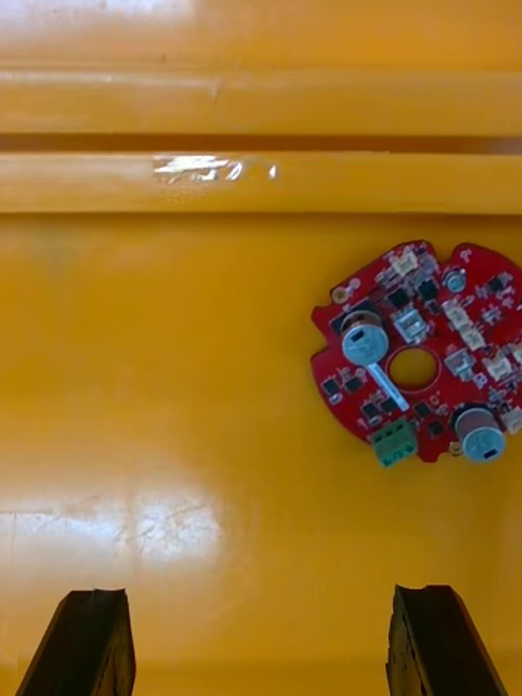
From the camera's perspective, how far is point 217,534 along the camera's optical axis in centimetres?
26.2

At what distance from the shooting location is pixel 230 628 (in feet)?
0.924

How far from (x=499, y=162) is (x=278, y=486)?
16.1cm

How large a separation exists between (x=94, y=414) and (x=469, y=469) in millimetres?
161

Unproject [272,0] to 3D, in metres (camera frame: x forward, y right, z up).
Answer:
(0.186, 0.004, 0.113)

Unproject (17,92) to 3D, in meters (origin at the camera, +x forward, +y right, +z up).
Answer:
(0.136, -0.058, 0.061)

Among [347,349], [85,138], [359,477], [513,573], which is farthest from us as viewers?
[513,573]

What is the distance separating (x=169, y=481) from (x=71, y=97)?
0.163 m

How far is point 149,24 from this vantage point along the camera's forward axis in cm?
18.8

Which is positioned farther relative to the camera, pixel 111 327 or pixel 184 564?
pixel 184 564

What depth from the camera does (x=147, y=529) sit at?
0.852 feet

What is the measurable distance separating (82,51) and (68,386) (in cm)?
12.3

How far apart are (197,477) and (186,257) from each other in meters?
0.095

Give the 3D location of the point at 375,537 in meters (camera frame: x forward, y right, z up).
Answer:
(0.265, 0.052, -0.086)

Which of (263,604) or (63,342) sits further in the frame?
(263,604)

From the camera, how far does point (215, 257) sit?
0.217 m

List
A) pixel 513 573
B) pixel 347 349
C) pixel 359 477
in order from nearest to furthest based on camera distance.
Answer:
pixel 347 349, pixel 359 477, pixel 513 573

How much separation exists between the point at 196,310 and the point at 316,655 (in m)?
0.185

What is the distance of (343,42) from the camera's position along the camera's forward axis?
19.1 centimetres

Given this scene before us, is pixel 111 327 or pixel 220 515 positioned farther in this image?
pixel 220 515

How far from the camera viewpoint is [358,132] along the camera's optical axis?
5.54 inches

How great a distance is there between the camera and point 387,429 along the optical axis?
0.775ft

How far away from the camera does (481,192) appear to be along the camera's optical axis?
0.147m
